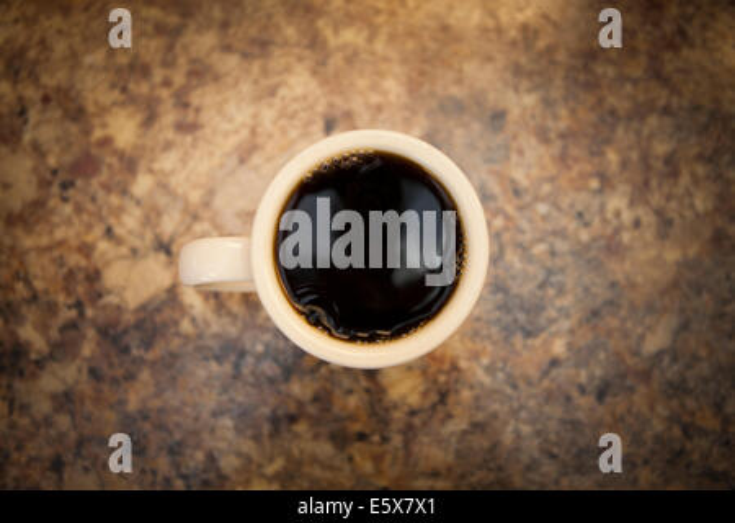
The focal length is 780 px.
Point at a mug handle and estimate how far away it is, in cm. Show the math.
Location: (218, 265)
Endpoints: (178, 262), (249, 267)
Size in the image = sqrt((249 - 178)^2 + (267 - 262)^2) = 71 px
Real size: about 2.6 cm
Distance = focal length * real size / size in the image = 780 * 2.6 / 71 = 28.6 cm
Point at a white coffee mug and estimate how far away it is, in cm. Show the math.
Location: (265, 277)
Endpoints: (180, 270), (487, 241)
Size in the image = sqrt((487 - 180)^2 + (270 - 241)^2) = 308 px
Real size: about 11.2 cm
Distance = focal length * real size / size in the image = 780 * 11.2 / 308 = 28.4 cm
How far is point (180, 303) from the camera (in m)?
0.357
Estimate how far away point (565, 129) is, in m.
0.358
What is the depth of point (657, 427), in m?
0.359
